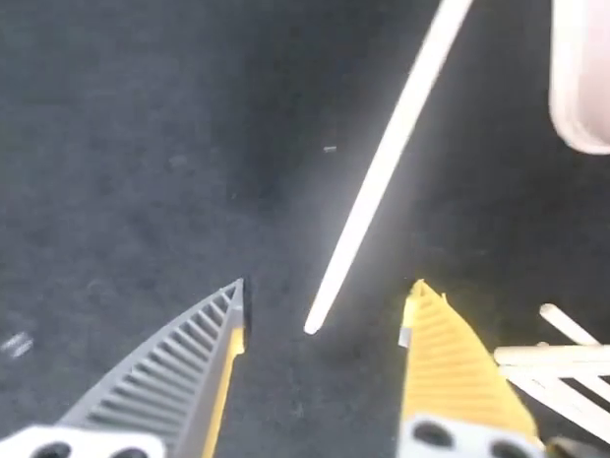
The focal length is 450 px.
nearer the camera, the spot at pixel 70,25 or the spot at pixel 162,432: spot at pixel 162,432
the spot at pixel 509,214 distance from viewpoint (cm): 14.4
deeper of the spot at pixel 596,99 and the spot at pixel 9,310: spot at pixel 9,310
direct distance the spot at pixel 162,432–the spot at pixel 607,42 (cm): 13.3
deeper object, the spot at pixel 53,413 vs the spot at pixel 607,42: spot at pixel 53,413
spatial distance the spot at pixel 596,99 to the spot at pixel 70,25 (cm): 14.1
